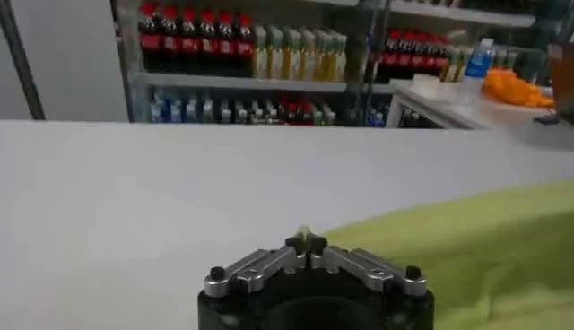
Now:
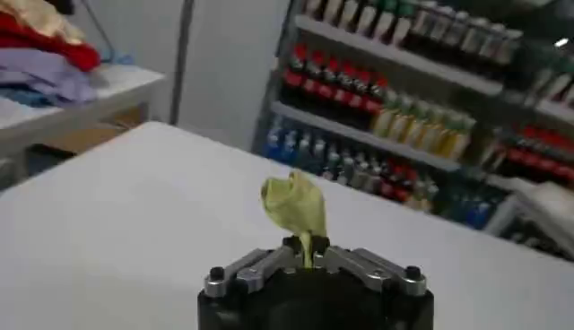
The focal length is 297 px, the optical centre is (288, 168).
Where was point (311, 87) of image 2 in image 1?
[173, 45]
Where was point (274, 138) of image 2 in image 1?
[156, 112]
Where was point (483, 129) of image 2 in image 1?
[354, 43]
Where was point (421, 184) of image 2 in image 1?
[320, 113]
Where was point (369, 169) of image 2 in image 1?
[267, 115]
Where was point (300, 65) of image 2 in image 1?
[153, 24]
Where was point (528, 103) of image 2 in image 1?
[382, 6]
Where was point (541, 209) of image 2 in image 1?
[416, 99]
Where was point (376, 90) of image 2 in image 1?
[243, 30]
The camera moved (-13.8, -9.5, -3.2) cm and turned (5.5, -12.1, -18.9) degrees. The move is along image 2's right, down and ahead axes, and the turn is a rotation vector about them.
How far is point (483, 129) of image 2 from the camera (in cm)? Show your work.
Match in image 1: (354, 43)
Lens distortion: small
With the camera's turn undone = (354, 43) rotated by (-5.5, 12.1, 18.9) degrees = (455, 106)
Parallax in x = 455 - 483 = -28 px
Pixels from centre = 455 - 288 = 167 px
Depth = (focal length * move right - pixels from centre * move ahead) / parallax = (297 * (-13.8) - 167 * (-3.2)) / (-28) = (-4098.6 - (-534.4)) / (-28) = -3564.2 / (-28) = 127.3 cm
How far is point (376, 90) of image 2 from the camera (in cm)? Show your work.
Match in image 1: (243, 30)
Lens distortion: small
With the camera's turn undone = (243, 30) rotated by (-5.5, 12.1, 18.9) degrees = (346, 66)
Parallax in x = 346 - 376 = -30 px
Pixels from centre = 346 - 288 = 58 px
Depth = (focal length * move right - pixels from centre * move ahead) / parallax = (297 * (-13.8) - 58 * (-3.2)) / (-30) = (-4098.6 - (-185.6)) / (-30) = -3913 / (-30) = 130.4 cm
